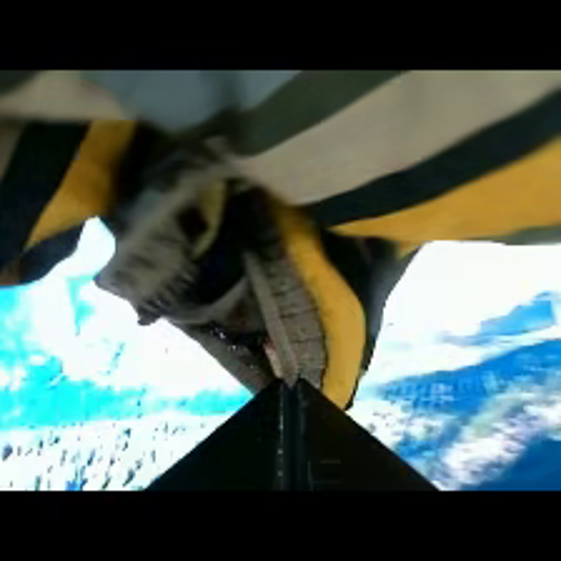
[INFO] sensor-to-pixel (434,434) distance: 341 mm
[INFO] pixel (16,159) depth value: 180 mm
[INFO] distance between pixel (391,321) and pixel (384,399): 44 mm
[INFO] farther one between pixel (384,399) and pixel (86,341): pixel (384,399)
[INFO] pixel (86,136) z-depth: 189 mm
